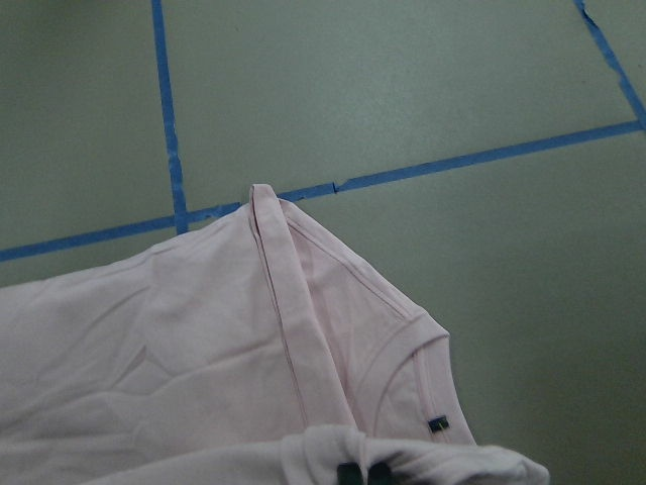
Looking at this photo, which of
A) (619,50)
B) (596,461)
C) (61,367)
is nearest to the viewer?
(596,461)

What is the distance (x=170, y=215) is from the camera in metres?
0.374

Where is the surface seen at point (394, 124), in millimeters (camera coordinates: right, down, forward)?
(59, -99, 398)

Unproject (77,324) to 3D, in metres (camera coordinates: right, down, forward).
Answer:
(-0.181, 0.062, 0.342)

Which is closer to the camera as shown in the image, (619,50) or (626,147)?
(626,147)

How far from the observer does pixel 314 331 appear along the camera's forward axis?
0.330m

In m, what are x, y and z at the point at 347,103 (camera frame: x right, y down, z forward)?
(0.020, -0.120, 0.408)

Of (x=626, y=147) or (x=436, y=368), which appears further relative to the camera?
(x=626, y=147)

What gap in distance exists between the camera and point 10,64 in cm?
43.9

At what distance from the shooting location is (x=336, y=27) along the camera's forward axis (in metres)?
0.440

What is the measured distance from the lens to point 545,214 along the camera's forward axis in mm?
361

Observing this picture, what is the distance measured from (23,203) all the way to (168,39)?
0.648 feet

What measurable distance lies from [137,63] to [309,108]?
0.170 meters

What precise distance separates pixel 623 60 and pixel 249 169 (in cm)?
34.4

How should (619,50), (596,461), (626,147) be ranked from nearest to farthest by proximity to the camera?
1. (596,461)
2. (626,147)
3. (619,50)

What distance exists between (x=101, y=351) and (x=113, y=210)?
0.370 ft

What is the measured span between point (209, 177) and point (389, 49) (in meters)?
0.202

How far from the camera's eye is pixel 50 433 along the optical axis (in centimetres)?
31.5

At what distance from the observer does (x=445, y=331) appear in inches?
13.05

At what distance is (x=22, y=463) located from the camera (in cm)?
30.9

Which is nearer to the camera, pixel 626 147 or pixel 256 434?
pixel 256 434

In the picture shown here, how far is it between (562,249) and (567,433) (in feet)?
0.428

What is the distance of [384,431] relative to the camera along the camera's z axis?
0.308 metres
